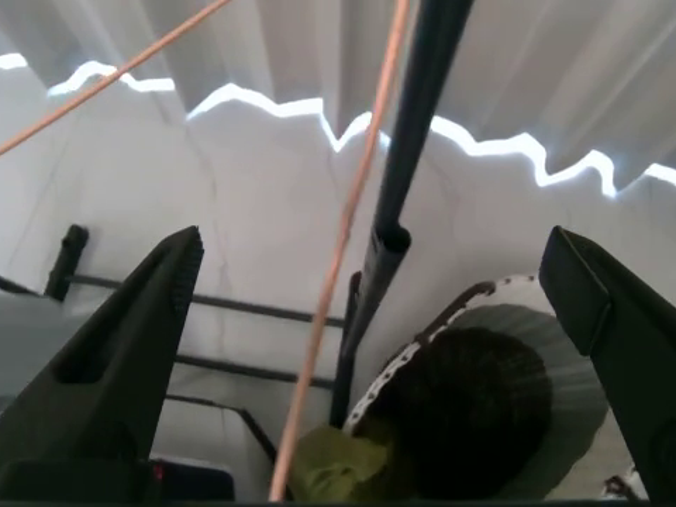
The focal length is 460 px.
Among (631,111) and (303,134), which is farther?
(303,134)

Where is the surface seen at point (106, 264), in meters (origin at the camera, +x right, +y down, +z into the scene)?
(-0.575, 0.026, 1.118)

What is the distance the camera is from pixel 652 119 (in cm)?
102.0

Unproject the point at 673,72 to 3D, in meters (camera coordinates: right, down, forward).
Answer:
(0.676, -0.364, 0.899)

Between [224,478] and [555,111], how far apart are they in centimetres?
105.3

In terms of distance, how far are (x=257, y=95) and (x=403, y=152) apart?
41.68 inches

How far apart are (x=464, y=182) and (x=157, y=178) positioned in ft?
2.664

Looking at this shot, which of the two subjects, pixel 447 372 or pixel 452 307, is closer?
pixel 452 307

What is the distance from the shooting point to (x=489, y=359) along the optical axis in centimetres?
99.8

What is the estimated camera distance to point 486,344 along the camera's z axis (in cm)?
96.2

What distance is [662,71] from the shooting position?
90.5 cm

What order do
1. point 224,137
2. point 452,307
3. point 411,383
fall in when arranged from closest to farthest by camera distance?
point 452,307 → point 411,383 → point 224,137

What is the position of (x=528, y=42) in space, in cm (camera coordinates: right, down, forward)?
(37.8, -41.8, 89.2)

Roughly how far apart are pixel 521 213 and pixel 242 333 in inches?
30.48

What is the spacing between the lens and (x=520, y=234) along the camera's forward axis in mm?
1171

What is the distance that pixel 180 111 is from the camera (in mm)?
1246

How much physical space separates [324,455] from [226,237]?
0.703 metres

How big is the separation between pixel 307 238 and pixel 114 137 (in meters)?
0.600

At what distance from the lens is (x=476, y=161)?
122.7cm

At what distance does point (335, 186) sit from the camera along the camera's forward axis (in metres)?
1.195

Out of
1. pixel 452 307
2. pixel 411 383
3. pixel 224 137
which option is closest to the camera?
pixel 452 307

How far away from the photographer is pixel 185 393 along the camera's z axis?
1.025 m
